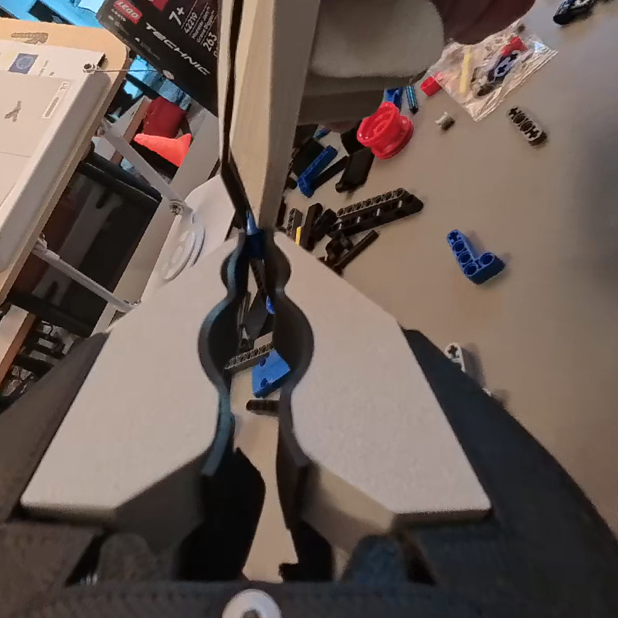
the surface at (x=183, y=148) behind the surface at (x=81, y=235) (depth) - 1.82 m
farther item, the surface at (x=344, y=26) vs the surface at (x=27, y=201) - The surface at (x=27, y=201)
more distant of the surface at (x=591, y=427) / the surface at (x=602, y=170) - The surface at (x=602, y=170)
